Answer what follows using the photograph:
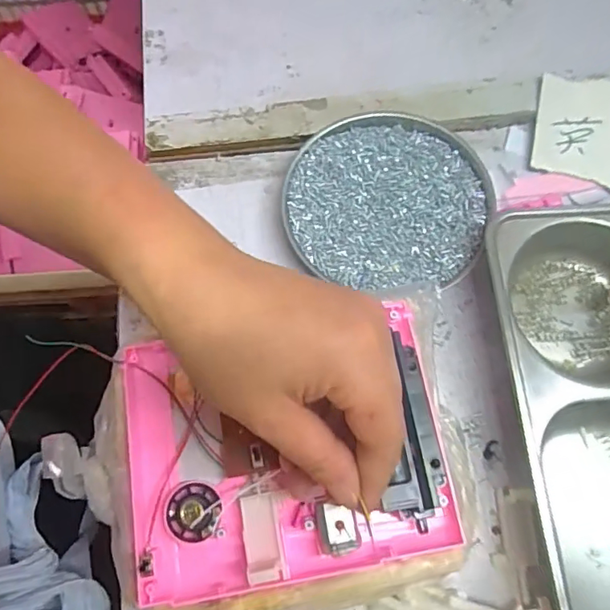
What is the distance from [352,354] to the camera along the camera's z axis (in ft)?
0.635

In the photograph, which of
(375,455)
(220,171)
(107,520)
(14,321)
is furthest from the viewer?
(14,321)

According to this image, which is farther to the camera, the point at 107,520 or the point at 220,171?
the point at 220,171

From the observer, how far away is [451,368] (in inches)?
13.05

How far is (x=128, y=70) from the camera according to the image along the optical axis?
3.216 ft

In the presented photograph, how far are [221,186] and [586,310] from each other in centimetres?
25.8

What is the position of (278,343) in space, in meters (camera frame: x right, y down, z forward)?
(-0.010, 0.014, 0.194)

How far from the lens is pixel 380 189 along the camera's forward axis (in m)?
0.355

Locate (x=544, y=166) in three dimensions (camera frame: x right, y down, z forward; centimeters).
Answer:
(16.7, -9.7, 36.6)

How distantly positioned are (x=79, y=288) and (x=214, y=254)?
467mm

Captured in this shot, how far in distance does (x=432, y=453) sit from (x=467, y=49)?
0.303 metres

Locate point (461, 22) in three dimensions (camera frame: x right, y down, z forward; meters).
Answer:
(0.122, -0.220, 0.406)

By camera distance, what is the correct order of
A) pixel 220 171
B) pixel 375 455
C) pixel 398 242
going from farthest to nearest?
pixel 220 171, pixel 398 242, pixel 375 455

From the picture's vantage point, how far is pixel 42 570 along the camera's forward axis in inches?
10.43

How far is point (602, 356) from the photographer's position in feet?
1.058

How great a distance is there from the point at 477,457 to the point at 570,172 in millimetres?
207

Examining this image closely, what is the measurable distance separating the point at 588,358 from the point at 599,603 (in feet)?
0.446

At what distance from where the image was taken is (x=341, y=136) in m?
0.361

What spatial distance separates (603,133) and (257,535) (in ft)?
1.152

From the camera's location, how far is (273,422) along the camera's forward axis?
0.677ft

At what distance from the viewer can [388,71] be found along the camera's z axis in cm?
38.4

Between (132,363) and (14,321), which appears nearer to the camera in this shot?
(132,363)

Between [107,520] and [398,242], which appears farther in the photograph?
[398,242]
